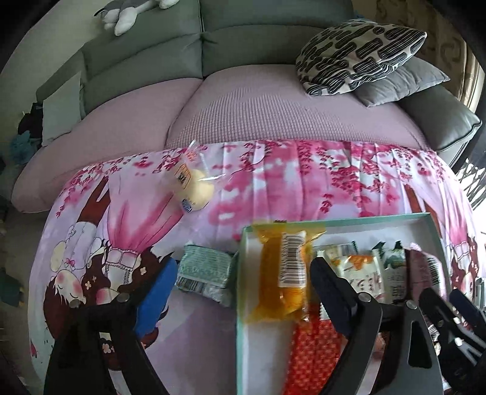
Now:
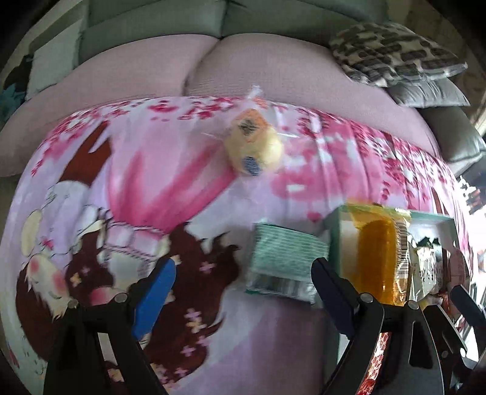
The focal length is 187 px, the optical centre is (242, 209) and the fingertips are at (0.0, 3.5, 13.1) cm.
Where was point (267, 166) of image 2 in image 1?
[194, 204]
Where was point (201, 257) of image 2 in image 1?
[157, 268]
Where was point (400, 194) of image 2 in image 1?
[348, 203]
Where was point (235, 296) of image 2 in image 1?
[175, 294]
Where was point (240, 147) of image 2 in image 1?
[180, 193]
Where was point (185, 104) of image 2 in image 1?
[158, 159]
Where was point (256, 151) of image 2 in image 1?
[187, 195]
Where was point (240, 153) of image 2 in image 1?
[180, 197]
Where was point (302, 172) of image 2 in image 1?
[234, 202]
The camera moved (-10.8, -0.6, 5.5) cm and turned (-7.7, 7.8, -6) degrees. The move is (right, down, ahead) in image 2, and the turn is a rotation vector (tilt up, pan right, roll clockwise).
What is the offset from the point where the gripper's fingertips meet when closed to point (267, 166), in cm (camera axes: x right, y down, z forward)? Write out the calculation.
Match in image 1: (194, 204)
Lens distortion: small
Without the rotation = (194, 204) rotated by (7.7, -7.8, 6) degrees = (167, 171)
Parallax in x = 167 − 267 = -100 px
Pixels from centre = 167 − 242 = -75 px
Depth = (focal length × move right − pixels from centre × move ahead) ÷ parallax = (187 × (-10.8) − (-75) × 5.5) ÷ (-100) = (-2019.6 − (-412.5)) ÷ (-100) = -1607.1 ÷ (-100) = 16.1 cm
Right of the camera = (x − centre x) × depth ÷ focal length = (267 − 242) × 16.1 ÷ 187 = 2.2 cm
Down from the camera = (y − centre y) × depth ÷ focal length = (166 − 209) × 16.1 ÷ 187 = -3.7 cm
From the fingertips = (right, down, depth) − fingertips = (2.2, -3.7, 16.1) − (0.0, 3.5, 13.1) = (2.2, -7.2, 3.0) cm
If I closed now, would that point be between the fingertips? no
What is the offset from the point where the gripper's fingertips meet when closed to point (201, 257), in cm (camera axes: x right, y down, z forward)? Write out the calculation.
Match in image 1: (157, 268)
Lens distortion: too large to triangulate
Depth ≈ 14.9 cm
Right of the camera ≈ -3.4 cm
Down from the camera ≈ 4.0 cm
From the fingertips = (right, down, depth) − fingertips = (-3.4, 4.0, 14.9) − (0.0, 3.5, 13.1) = (-3.4, 0.5, 1.8) cm
If I closed now, would that point be between the fingertips? no
